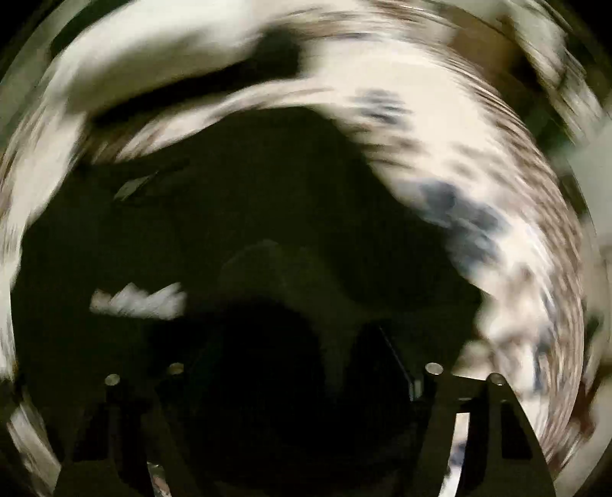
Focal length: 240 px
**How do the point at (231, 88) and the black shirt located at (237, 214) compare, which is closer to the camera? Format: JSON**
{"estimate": "black shirt located at (237, 214)"}

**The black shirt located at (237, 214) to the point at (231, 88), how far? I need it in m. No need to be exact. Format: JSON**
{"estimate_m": 0.20}

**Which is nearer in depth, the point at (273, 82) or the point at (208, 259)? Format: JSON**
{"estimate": "point at (208, 259)"}

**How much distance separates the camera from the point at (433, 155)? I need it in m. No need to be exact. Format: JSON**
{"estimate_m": 0.20}

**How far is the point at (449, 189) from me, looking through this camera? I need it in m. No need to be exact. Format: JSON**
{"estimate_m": 0.19}

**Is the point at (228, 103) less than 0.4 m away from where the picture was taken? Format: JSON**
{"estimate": true}

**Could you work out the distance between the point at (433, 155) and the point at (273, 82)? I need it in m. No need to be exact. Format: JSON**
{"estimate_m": 0.21}

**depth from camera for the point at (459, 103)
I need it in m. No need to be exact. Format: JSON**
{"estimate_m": 0.23}

